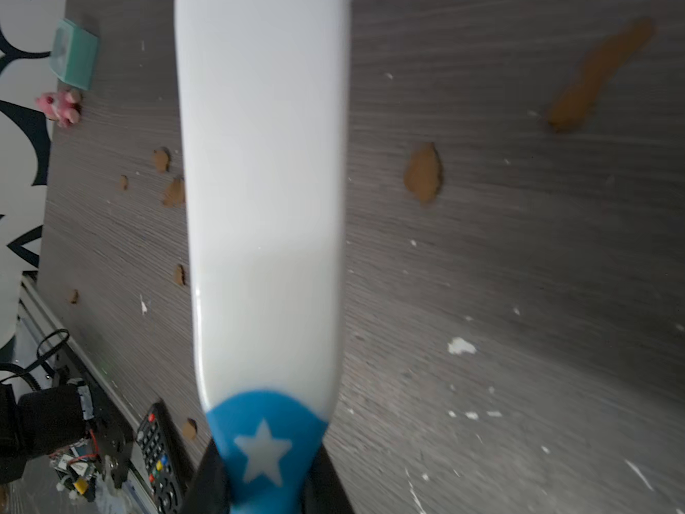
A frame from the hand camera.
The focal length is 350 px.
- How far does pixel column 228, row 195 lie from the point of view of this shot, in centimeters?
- 5.8 centimeters
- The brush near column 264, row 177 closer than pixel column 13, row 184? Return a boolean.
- True
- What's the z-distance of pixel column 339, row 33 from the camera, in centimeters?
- 5.7 centimeters
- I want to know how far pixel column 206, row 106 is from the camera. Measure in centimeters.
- 5.6 centimeters
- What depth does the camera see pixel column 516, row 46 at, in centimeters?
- 16.3 centimeters
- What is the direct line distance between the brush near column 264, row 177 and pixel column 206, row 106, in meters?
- 0.015 meters
